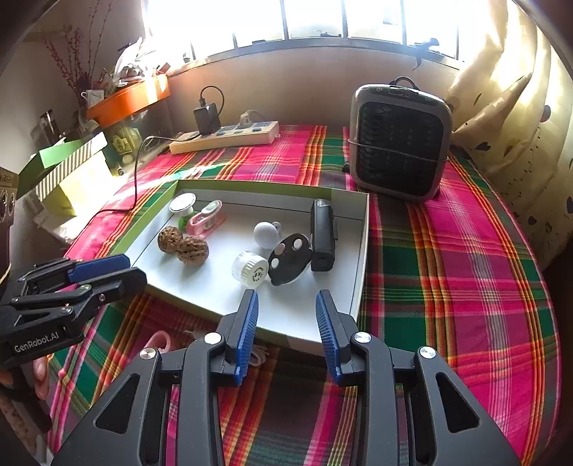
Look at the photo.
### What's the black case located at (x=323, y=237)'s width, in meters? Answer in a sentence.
In reality, the black case located at (x=323, y=237) is 0.020 m wide.

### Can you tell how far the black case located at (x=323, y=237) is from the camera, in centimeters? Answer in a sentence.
The black case located at (x=323, y=237) appears at a camera distance of 17.9 cm.

